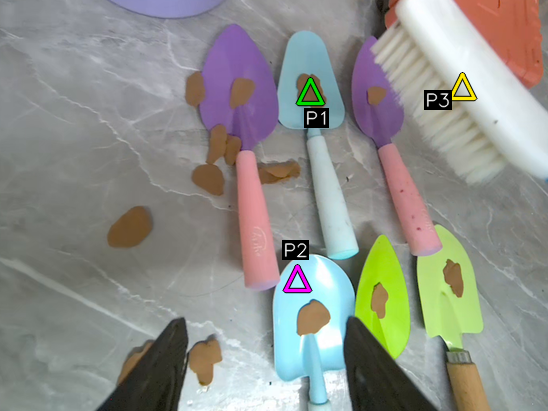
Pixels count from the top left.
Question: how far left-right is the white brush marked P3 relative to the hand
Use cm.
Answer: 8 to the right

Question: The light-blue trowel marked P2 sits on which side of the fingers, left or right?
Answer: right

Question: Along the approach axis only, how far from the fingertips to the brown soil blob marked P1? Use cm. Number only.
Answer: 21

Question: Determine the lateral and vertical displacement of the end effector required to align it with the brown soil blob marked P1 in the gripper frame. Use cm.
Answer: 5 to the right, 5 up

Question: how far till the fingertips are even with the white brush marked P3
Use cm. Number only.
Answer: 5

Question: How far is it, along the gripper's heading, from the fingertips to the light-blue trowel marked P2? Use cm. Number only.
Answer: 10

